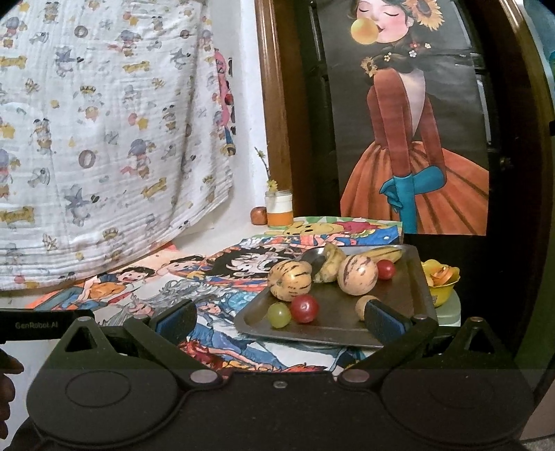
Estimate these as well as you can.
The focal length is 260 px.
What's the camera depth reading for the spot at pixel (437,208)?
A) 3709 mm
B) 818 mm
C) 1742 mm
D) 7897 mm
B)
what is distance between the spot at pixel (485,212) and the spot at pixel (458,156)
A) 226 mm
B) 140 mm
A)
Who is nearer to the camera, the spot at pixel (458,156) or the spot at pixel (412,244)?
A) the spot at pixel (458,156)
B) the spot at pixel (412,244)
A)
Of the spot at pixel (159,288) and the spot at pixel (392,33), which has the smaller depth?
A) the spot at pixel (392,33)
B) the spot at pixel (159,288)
B)
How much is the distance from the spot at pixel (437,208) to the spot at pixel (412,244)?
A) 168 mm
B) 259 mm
A)
